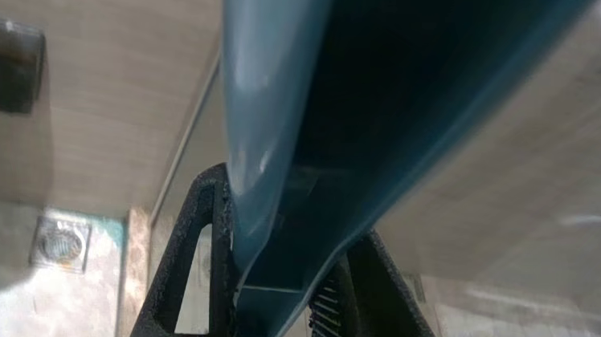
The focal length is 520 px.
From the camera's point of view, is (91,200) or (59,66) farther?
(91,200)

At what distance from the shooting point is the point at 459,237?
3.605 feet

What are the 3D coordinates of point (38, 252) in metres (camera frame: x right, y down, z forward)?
(-0.484, 0.153, 0.885)

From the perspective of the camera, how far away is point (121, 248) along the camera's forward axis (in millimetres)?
957

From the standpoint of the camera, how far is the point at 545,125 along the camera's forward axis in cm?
87.6

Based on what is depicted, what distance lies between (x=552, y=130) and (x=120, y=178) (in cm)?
71.1

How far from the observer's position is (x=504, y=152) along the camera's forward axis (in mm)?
918

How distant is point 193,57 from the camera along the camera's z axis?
70.6 centimetres

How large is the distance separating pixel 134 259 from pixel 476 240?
689 millimetres

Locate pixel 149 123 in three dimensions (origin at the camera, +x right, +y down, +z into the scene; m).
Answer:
(-0.238, -0.072, 0.787)

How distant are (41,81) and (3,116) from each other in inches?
4.18

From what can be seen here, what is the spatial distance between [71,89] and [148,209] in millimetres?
305

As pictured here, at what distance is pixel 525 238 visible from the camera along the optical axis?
1.113 m

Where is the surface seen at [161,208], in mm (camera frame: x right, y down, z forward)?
(-254, 70, 909)

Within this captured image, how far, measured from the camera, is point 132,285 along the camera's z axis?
87.2 centimetres

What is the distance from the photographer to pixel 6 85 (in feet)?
2.190

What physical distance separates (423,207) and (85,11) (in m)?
0.681

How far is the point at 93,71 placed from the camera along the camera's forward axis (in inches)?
27.68

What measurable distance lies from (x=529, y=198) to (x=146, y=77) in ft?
2.370
